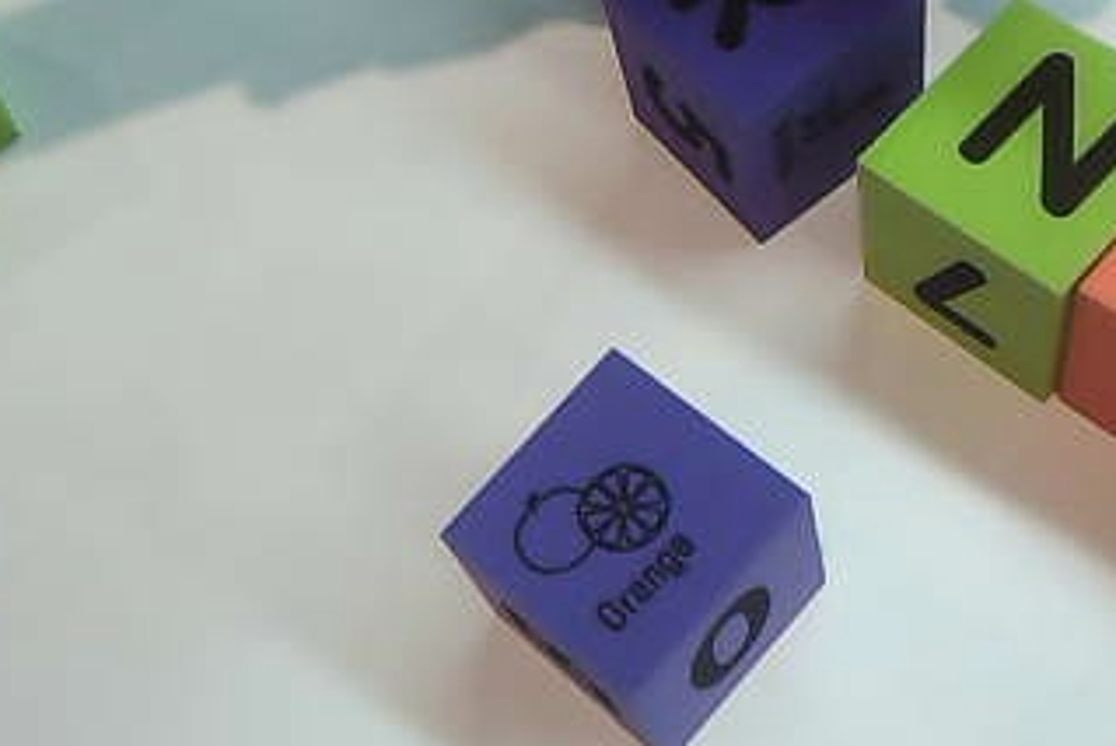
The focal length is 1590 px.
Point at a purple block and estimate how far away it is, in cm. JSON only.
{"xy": [641, 544], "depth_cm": 30.1}
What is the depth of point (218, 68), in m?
0.442
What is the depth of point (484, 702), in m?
0.348
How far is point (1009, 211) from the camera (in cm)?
31.6
